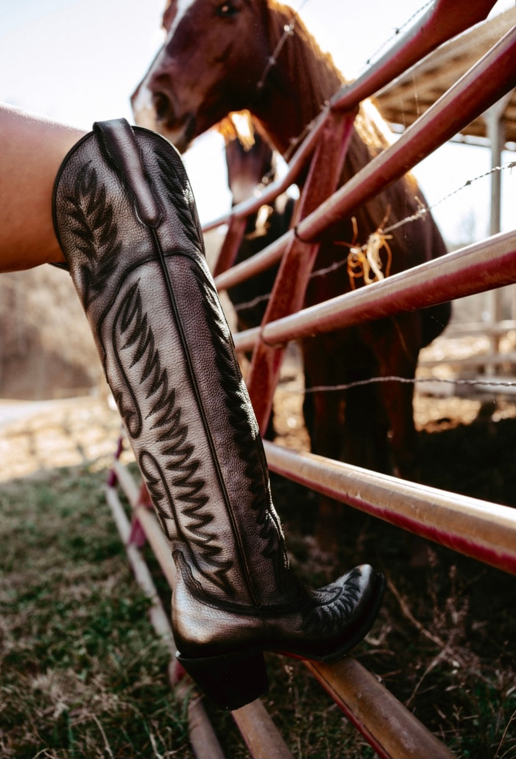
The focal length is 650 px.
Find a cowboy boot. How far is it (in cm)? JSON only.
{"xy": [190, 416], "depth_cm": 47.9}
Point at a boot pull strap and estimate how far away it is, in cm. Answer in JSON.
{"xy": [129, 166], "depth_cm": 47.3}
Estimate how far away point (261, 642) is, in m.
0.491
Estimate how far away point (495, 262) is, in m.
0.418
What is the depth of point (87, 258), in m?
0.486
